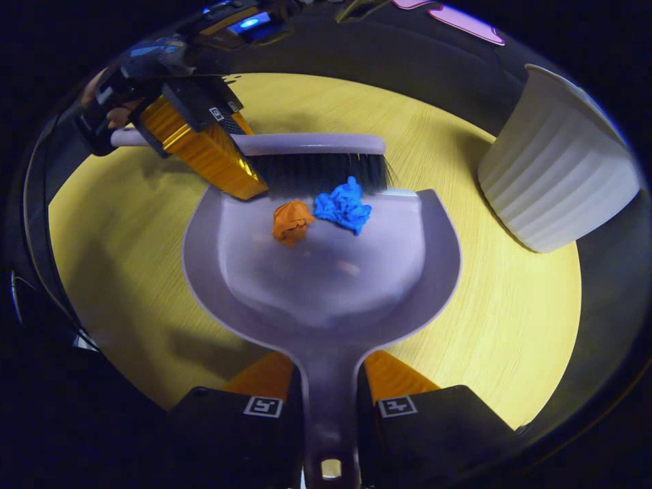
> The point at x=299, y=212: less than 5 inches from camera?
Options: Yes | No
No
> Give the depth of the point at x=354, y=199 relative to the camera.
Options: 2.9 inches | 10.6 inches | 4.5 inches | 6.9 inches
6.9 inches
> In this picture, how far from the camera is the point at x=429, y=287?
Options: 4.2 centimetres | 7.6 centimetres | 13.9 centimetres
13.9 centimetres
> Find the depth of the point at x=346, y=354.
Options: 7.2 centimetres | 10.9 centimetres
10.9 centimetres
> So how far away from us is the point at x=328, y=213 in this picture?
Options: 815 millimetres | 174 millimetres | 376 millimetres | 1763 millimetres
174 millimetres
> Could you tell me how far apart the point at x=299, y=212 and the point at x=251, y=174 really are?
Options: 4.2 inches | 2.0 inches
2.0 inches
